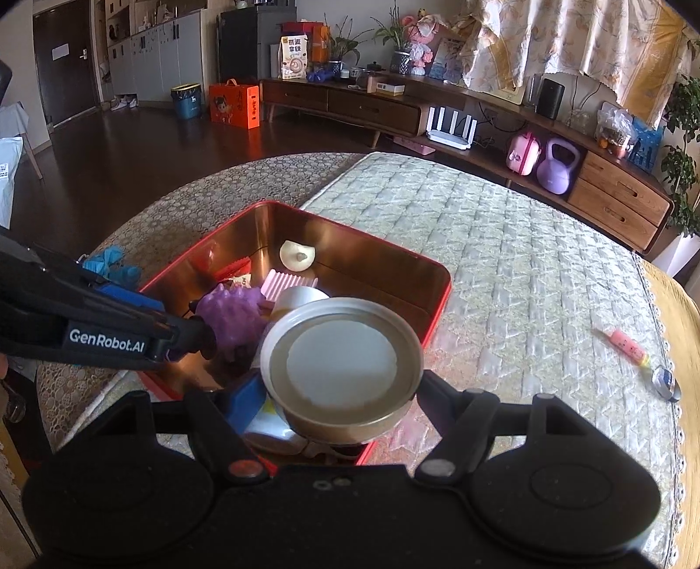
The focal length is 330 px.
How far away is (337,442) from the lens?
11.4 cm

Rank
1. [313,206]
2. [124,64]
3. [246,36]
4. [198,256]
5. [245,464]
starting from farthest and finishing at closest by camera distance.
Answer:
1. [124,64]
2. [246,36]
3. [313,206]
4. [198,256]
5. [245,464]

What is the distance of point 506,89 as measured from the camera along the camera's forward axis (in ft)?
4.136

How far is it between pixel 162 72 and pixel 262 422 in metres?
3.527

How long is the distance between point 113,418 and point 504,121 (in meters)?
1.958

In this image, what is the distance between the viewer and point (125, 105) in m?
2.884

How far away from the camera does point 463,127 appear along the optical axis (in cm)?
149.1

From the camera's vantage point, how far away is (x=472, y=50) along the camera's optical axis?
1188 millimetres

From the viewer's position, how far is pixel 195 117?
7.178 feet

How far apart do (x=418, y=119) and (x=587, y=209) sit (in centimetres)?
94.9

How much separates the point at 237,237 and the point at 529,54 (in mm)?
1683

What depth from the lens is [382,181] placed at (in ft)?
1.427

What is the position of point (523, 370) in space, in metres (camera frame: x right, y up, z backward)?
(0.155, -0.061, -0.245)

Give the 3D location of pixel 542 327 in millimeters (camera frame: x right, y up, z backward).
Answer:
(196, -28, -279)

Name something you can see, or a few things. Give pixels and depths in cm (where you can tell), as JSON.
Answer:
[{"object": "purple kettlebell", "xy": [556, 169], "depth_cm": 118.5}, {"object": "purple spiky ball", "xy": [230, 313], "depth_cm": 20.3}, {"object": "red tin box", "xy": [440, 302], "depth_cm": 20.7}, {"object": "pink tube", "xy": [628, 346]}, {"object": "round metal tin", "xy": [341, 363], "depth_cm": 13.5}]

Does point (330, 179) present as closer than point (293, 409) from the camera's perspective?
No

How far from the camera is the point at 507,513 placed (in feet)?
0.133

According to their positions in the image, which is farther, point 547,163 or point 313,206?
point 547,163
